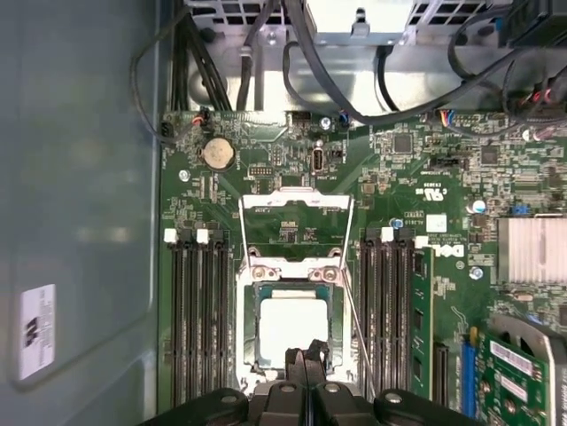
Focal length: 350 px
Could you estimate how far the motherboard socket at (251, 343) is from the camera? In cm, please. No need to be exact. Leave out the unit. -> 23
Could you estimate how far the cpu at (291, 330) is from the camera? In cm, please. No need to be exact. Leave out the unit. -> 23
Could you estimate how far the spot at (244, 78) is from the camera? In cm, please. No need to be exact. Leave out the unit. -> 25
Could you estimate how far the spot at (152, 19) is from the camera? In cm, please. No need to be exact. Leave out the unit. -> 23
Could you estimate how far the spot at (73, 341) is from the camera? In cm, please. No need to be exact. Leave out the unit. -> 15
